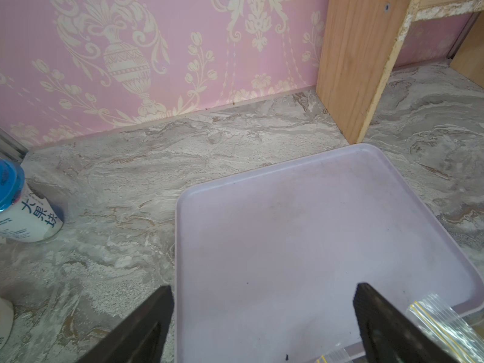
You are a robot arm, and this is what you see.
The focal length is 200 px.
Is the blue-lidded tub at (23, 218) on the gripper's right or left side?
[1] right
[2] left

2

The gripper needs to line up with the lilac tray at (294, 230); what side-to-side move does that take?
[1] 45 mm to the left
[2] 45 mm to the right

2

Does the TCP fall short of the lilac tray after 100 mm along its heading?
[1] Yes
[2] No

1

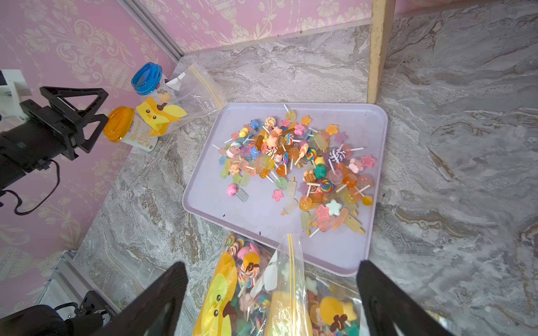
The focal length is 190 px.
Is the lilac tray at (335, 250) on the gripper's right or left side?
[1] right
[2] left

1

Does the TCP fall short of the lilac tray after 65 mm along its heading?
[1] No
[2] Yes

2

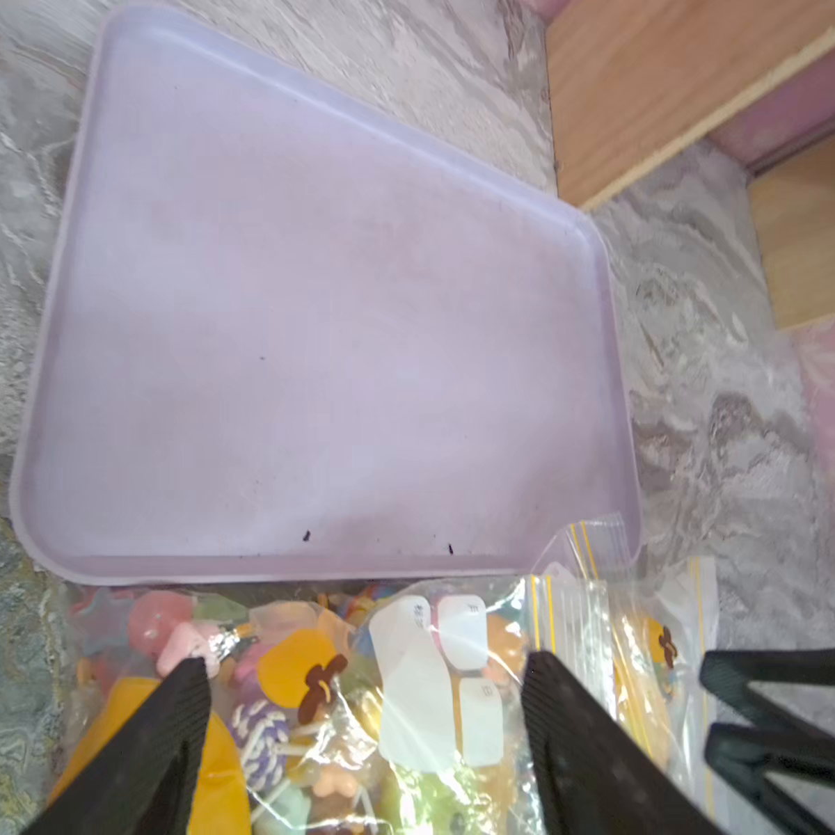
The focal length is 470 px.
Is the lilac tray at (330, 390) on the gripper's right or left side?
[1] left
[2] right

1

Does the TCP fall short of the lilac tray after 300 mm along its heading?
[1] Yes
[2] No

2

